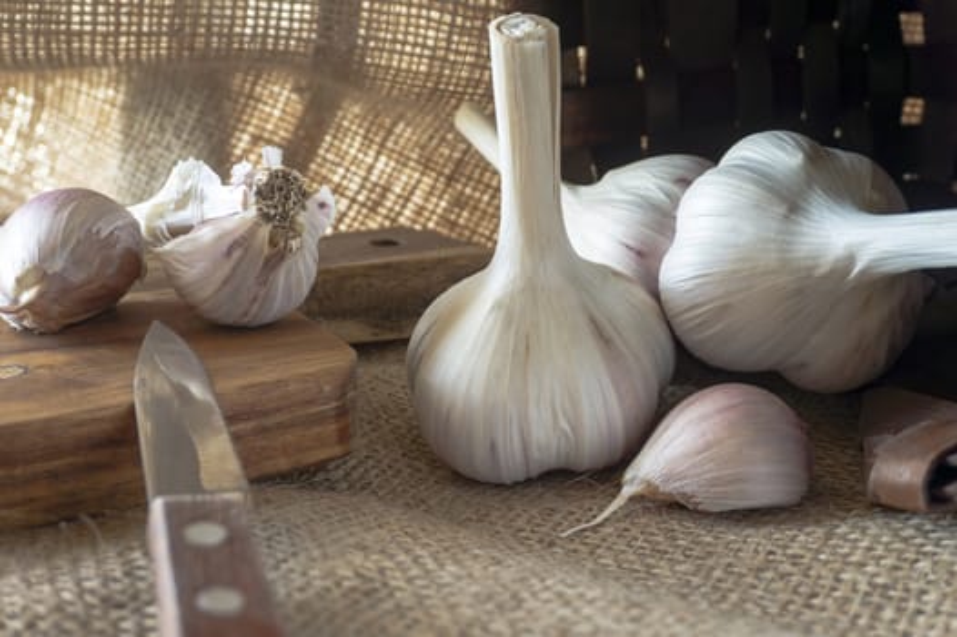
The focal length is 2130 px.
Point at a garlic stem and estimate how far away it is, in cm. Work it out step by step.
Position in the image: (528, 144)
Edge pixels: (523, 15), (532, 266)
Apparent size = √((532 − 523)² + (266 − 15)²) = 251 px
True size ≈ 5.5 cm
Distance from the camera = focal length × true size / apparent size = 2130 × 5.5 / 251 = 46.7 cm
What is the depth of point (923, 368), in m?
0.514
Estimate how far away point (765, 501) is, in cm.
45.4
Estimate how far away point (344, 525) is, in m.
0.437
